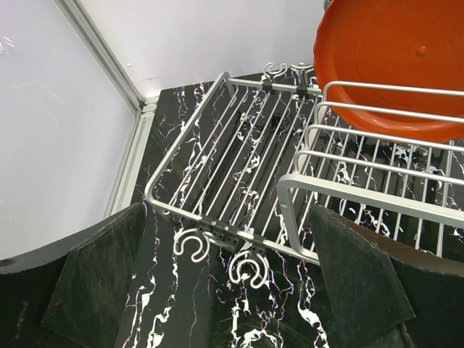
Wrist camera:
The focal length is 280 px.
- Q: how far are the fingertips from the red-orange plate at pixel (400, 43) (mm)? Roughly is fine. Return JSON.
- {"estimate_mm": 220}
